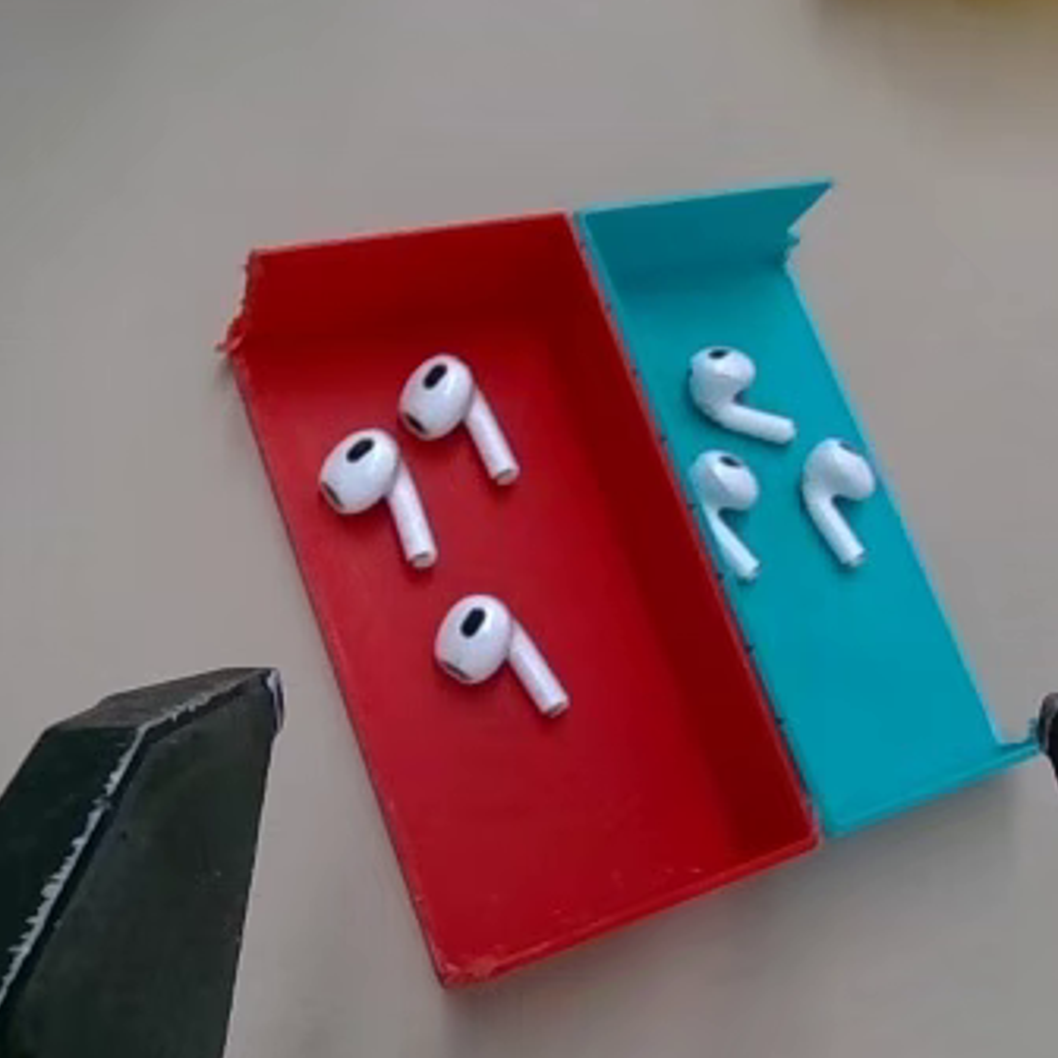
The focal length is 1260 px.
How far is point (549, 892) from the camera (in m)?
0.25
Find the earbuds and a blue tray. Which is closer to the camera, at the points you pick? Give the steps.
Earbuds: at (363, 473), depth ≈ 25.8 cm
Blue tray: at (898, 706), depth ≈ 29.2 cm
Compare the depths: 25.8 < 29.2
Closer to the camera: earbuds
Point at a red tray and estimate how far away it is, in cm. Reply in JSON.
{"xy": [631, 801], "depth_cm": 26.3}
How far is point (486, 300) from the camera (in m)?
0.29
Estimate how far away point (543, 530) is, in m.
0.28
